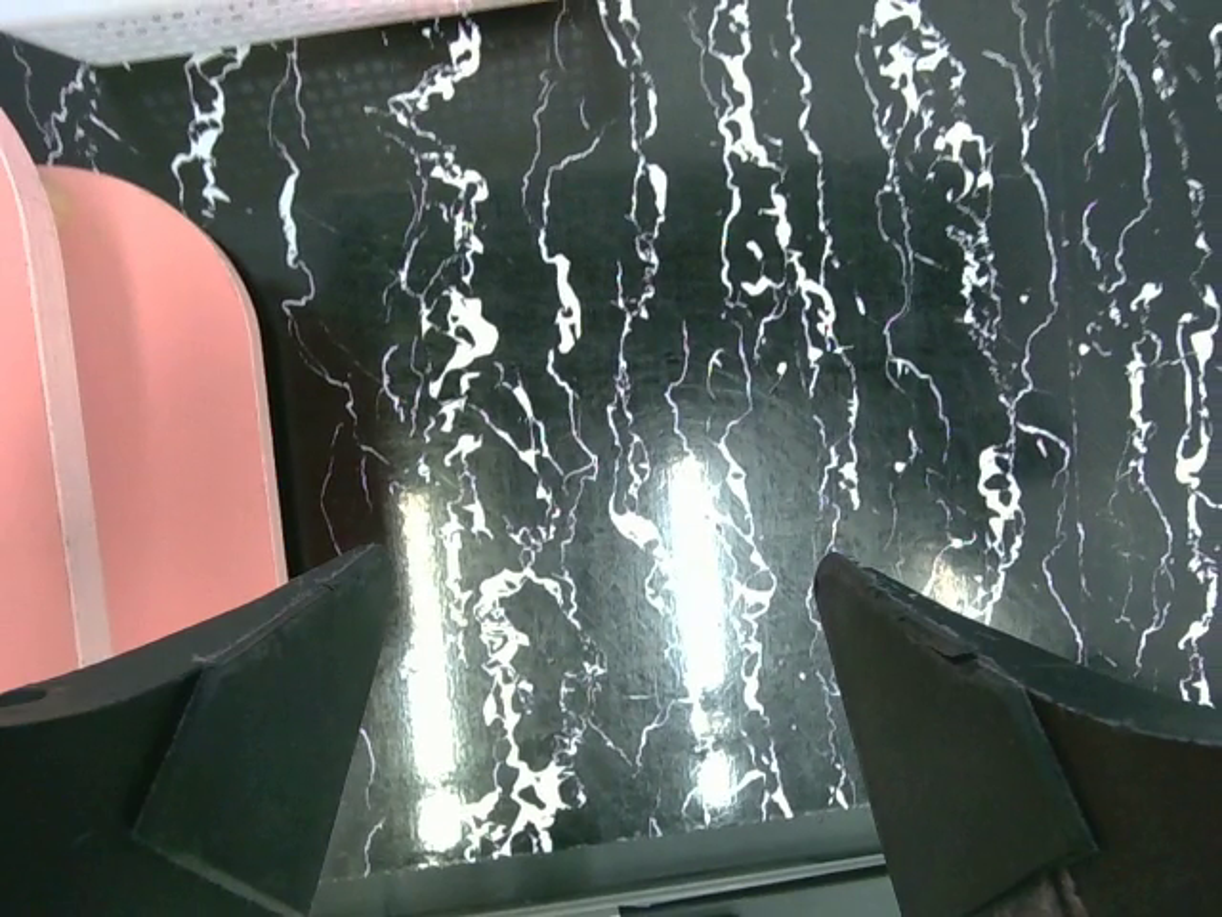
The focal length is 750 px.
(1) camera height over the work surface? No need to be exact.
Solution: It's 41 cm up.
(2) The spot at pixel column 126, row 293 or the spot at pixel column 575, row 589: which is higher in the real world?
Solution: It's the spot at pixel column 126, row 293.
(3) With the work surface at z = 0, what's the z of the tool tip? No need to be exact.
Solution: The tips are 26 cm up.
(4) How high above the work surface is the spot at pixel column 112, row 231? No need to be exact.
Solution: It's 3 cm up.
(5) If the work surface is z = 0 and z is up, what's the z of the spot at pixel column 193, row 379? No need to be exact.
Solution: Its height is 3 cm.
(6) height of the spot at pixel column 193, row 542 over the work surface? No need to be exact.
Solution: Its height is 3 cm.
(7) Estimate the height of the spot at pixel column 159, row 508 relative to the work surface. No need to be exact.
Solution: Its height is 3 cm.
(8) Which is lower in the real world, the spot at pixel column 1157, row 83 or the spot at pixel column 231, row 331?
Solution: It's the spot at pixel column 1157, row 83.
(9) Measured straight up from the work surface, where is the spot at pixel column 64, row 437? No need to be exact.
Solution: It's 18 cm up.
